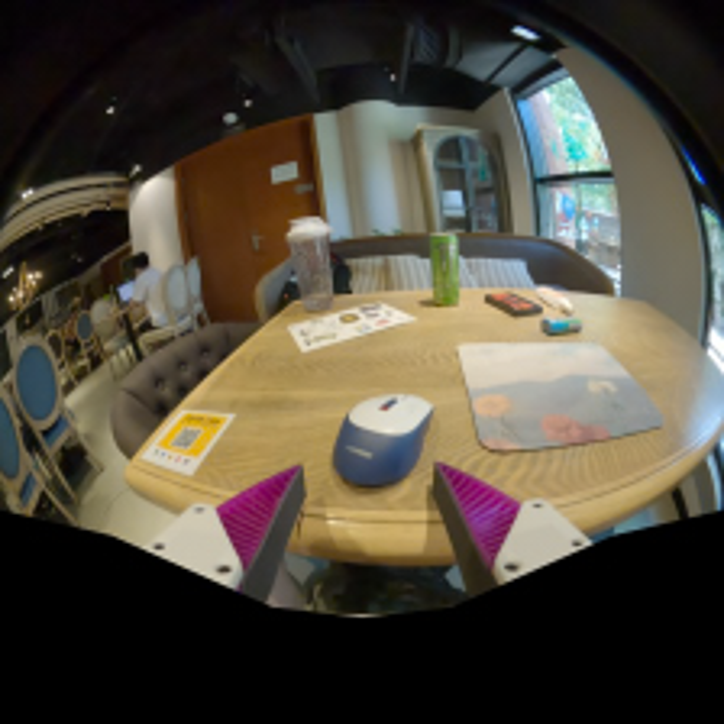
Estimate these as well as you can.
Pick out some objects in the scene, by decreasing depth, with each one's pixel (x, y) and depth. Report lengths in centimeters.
- brown wooden door: [231, 214]; 278.8 cm
- gray tufted chair: [159, 383]; 62.3 cm
- clear plastic tumbler: [308, 240]; 55.5 cm
- white printed paper: [357, 321]; 54.4 cm
- black and red box: [509, 302]; 51.4 cm
- green can: [444, 247]; 51.0 cm
- blue cylindrical object: [573, 324]; 38.7 cm
- mouse pad: [521, 395]; 27.0 cm
- yellow QR code card: [185, 441]; 26.9 cm
- blue and white computer mouse: [383, 437]; 20.7 cm

